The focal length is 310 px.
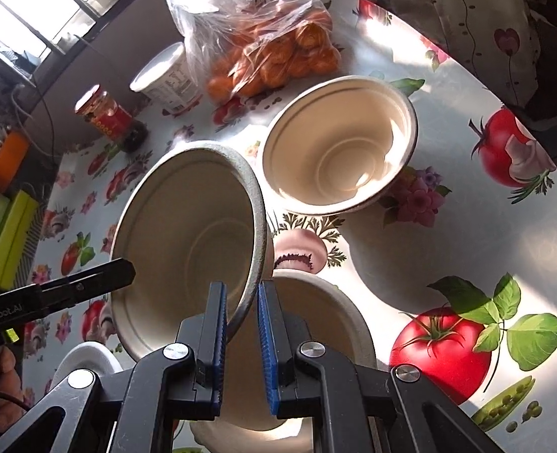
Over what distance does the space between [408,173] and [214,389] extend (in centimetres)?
22.1

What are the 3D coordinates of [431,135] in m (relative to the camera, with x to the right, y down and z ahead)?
(0.136, -0.076, 0.238)

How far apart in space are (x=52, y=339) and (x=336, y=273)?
18.05 inches

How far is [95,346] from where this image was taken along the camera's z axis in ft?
0.944

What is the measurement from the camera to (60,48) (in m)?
0.517

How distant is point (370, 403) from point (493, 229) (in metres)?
0.176

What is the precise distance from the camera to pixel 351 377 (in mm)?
72

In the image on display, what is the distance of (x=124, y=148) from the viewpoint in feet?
1.674

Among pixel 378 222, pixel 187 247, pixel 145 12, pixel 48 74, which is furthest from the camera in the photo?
pixel 48 74

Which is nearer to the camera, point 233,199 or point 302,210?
point 233,199

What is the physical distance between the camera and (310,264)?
24.3 cm

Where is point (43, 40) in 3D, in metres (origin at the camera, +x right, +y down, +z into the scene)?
(-0.548, -0.447, 0.475)

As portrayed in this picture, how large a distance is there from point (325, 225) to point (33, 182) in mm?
849

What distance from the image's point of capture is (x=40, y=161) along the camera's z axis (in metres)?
0.704

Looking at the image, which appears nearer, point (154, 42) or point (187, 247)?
point (187, 247)

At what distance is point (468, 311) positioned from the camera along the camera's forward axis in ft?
0.554

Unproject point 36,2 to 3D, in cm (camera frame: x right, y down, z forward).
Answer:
(-55.1, -53.3, 40.9)

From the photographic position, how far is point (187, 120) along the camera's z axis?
464mm

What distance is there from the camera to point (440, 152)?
0.227 m

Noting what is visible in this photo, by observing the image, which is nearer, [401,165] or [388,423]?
[388,423]

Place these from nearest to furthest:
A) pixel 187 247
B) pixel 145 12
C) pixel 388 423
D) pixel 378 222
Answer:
pixel 388 423
pixel 187 247
pixel 378 222
pixel 145 12

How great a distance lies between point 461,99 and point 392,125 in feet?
0.268

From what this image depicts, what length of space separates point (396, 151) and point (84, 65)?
71.6cm
